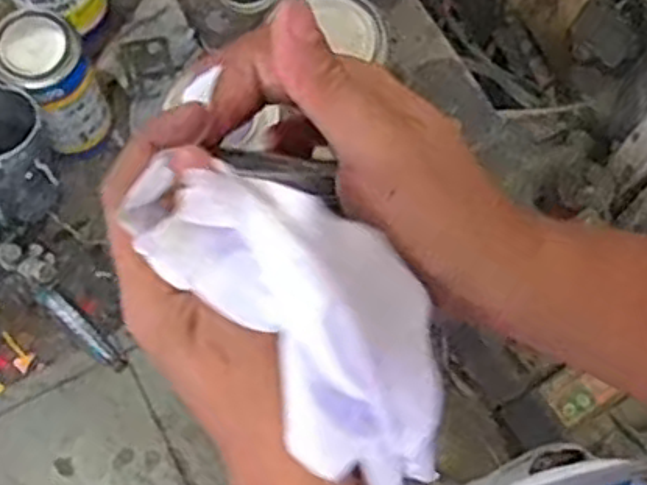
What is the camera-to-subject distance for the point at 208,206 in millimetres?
265

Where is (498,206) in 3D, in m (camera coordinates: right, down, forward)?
(0.062, -0.013, 0.312)

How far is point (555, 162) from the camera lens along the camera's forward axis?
5.093 ft

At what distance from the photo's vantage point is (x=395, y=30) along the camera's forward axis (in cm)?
87.0

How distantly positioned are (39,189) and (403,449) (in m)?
0.514

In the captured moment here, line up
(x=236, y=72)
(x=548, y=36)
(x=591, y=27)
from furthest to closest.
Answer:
(x=548, y=36) → (x=591, y=27) → (x=236, y=72)

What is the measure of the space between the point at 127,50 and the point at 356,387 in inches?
25.95

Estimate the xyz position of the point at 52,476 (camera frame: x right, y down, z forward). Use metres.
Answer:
(-0.437, 0.377, 1.408)

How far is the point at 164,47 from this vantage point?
0.850m

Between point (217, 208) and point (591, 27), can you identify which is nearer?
point (217, 208)

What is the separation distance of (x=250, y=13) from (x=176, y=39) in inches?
3.19

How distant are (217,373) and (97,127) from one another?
550 millimetres

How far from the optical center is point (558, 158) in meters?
1.561

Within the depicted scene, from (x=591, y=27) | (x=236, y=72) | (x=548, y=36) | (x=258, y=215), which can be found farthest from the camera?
(x=548, y=36)

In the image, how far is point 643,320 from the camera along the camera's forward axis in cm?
32.9

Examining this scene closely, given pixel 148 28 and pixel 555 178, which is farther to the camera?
pixel 555 178

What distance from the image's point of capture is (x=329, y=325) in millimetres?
248

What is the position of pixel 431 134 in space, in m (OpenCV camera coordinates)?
(0.036, -0.036, 0.291)

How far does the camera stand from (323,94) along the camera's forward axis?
280mm

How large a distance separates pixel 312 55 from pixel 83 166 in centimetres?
58.0

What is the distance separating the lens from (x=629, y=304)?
328 millimetres

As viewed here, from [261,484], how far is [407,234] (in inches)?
3.84

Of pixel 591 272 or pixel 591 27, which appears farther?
pixel 591 27
